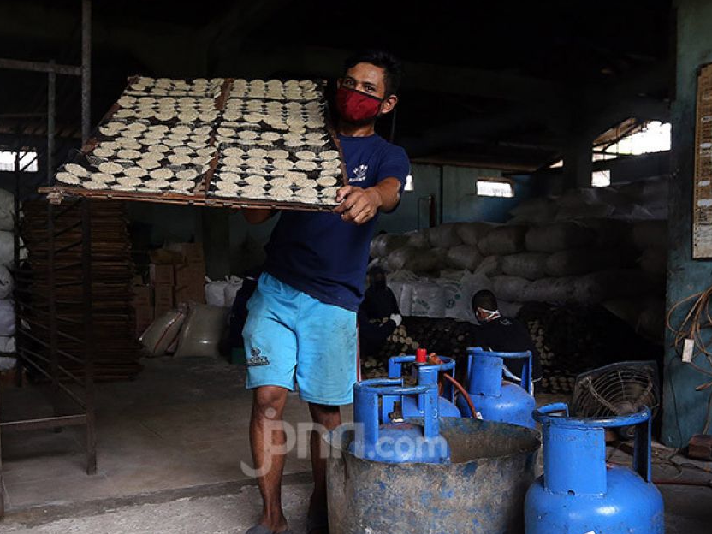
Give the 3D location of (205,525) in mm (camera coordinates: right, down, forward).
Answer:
(-616, 1060, 2850)

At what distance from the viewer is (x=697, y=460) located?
3.93 metres

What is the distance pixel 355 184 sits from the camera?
2.69 m

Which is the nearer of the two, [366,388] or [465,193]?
[366,388]

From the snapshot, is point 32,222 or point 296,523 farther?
point 32,222

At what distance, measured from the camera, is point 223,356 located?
25.0 feet

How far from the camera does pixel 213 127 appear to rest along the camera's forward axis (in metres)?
2.77

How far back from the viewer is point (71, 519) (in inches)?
115

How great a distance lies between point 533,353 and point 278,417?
6.52ft

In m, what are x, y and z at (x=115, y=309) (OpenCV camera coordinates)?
(-2.22, 0.39, 6.41)

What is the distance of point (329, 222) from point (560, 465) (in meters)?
1.20

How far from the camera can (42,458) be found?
381 centimetres

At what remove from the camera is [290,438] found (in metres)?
4.39

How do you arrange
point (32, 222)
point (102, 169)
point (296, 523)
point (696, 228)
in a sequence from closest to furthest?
point (102, 169)
point (296, 523)
point (696, 228)
point (32, 222)

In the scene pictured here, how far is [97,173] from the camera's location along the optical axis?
7.39 ft

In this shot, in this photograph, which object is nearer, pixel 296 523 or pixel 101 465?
pixel 296 523

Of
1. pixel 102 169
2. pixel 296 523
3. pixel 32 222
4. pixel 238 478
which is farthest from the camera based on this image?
pixel 32 222

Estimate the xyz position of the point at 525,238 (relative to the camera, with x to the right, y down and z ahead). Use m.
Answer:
(1.73, -0.30, 7.30)

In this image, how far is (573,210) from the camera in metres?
8.38

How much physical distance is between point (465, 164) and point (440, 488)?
58.0 ft

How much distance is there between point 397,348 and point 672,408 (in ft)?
8.93

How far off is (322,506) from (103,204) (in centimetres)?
435

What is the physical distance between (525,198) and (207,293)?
13903 millimetres
